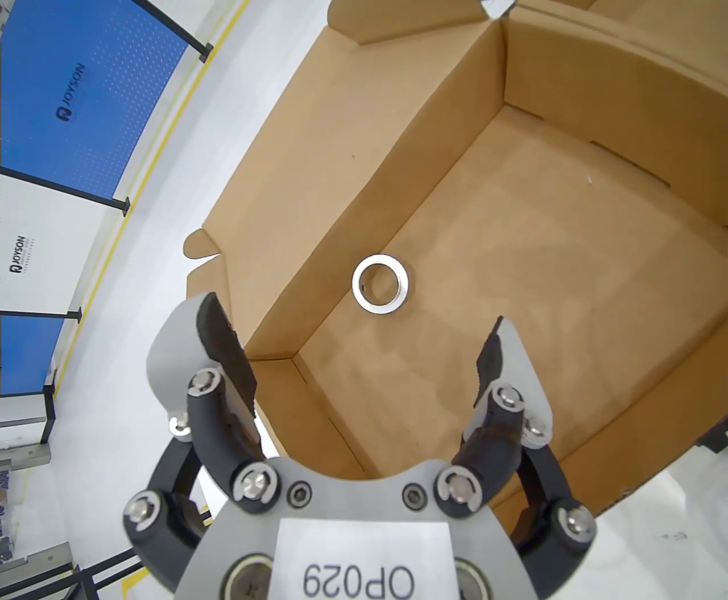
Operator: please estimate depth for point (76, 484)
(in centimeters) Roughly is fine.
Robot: Estimated at 219 cm.
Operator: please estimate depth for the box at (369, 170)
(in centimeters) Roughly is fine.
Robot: Estimated at 19 cm.
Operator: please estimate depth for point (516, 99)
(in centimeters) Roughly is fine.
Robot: Estimated at 19 cm.
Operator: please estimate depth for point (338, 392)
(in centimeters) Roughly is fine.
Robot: Estimated at 24 cm.
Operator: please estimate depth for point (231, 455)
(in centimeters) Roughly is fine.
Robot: Estimated at 7 cm.
